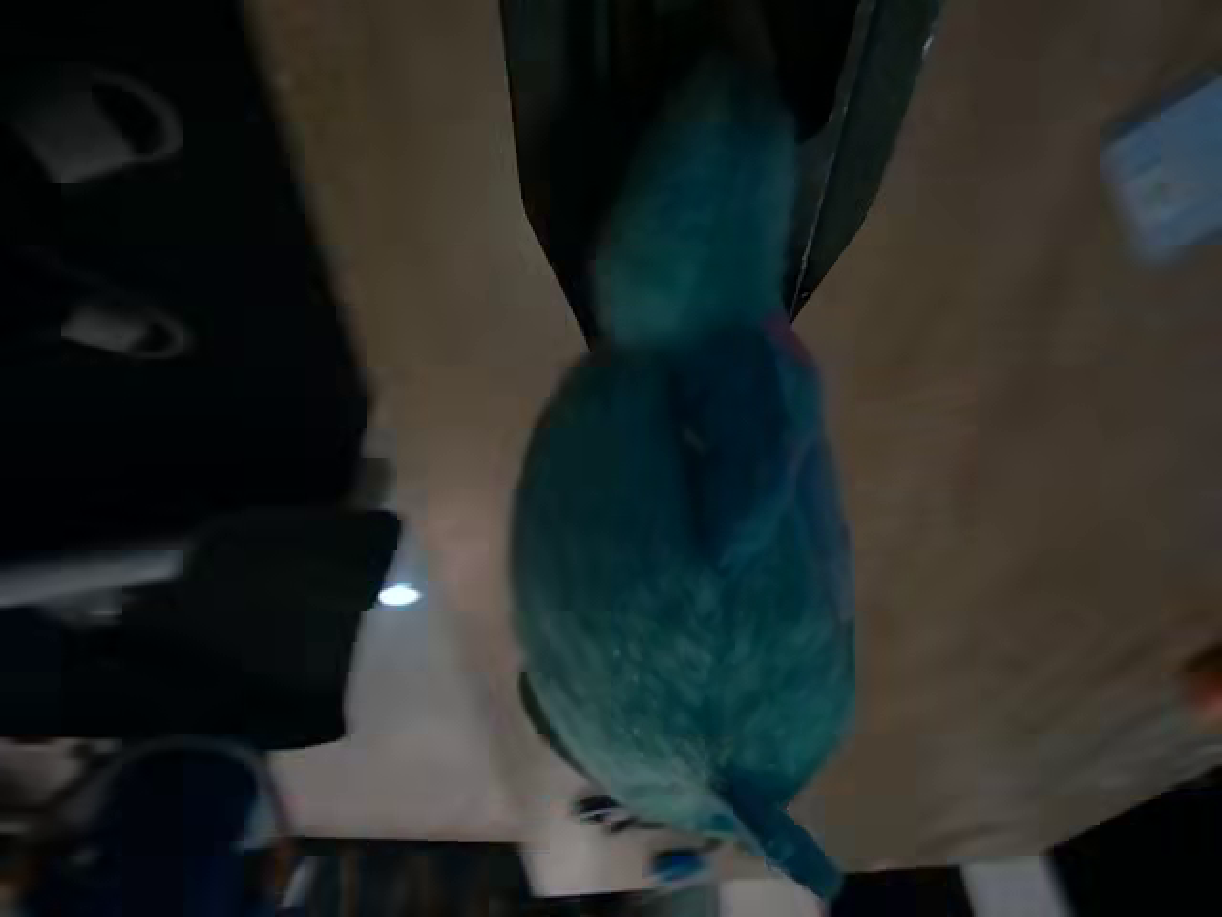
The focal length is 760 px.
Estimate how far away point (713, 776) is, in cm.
7.6
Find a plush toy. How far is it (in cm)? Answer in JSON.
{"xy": [684, 572], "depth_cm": 6.6}
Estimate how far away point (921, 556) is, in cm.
33.2
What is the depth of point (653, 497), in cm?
6.6
